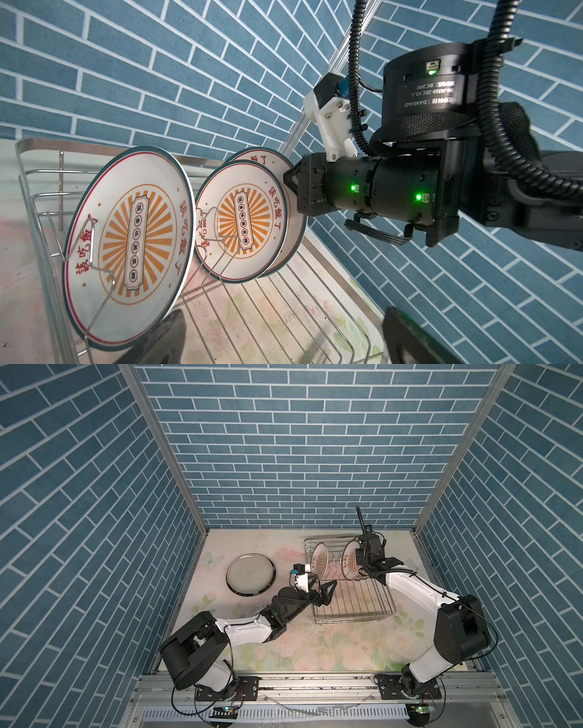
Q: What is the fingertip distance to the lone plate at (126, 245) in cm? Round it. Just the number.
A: 21
